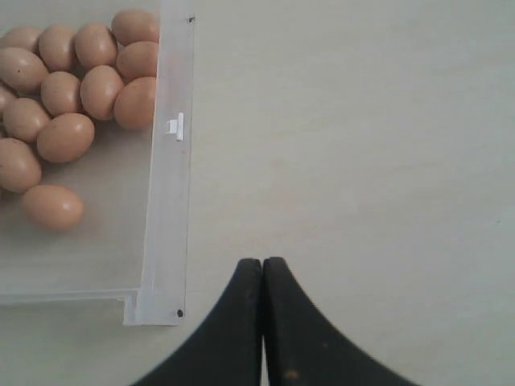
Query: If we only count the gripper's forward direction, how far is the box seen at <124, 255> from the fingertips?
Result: The box seen at <124, 255> is 0.225 metres ahead.
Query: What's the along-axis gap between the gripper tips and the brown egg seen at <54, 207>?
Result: I'd say 0.223 metres.
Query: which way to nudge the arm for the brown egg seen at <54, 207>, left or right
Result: Left, I think.
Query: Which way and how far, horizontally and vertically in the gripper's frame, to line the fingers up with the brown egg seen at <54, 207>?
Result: It's 0.177 metres left and 0.074 metres down.
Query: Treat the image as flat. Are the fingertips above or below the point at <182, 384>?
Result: The fingertips appear above the point at <182, 384> in the image.
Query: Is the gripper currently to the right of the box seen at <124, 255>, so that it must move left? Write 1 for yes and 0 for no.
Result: 1
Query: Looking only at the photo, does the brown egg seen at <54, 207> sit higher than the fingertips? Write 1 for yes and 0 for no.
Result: 1.
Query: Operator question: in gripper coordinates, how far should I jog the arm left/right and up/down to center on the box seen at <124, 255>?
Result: Shift 0.123 metres left and 0.125 metres down.
